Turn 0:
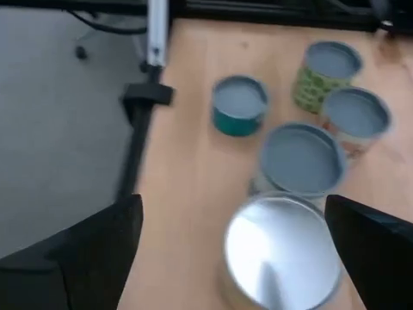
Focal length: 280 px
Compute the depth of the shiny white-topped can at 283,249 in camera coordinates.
156 millimetres
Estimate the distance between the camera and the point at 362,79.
367 millimetres
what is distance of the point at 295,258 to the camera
153 millimetres
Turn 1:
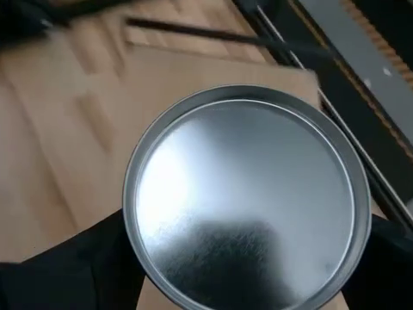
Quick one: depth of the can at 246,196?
79 millimetres
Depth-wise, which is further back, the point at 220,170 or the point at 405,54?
the point at 405,54
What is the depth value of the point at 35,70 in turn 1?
413 millimetres
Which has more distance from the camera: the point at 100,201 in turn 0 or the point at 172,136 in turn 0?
the point at 100,201 in turn 0
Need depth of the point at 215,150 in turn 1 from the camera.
84 millimetres
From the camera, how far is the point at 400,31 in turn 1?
1769 millimetres
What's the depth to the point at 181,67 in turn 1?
279 millimetres
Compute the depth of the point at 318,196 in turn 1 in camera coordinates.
79 millimetres
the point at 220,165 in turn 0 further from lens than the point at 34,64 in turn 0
no
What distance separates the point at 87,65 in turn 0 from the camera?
1568 millimetres
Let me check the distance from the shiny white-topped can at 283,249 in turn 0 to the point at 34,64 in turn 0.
1824 millimetres
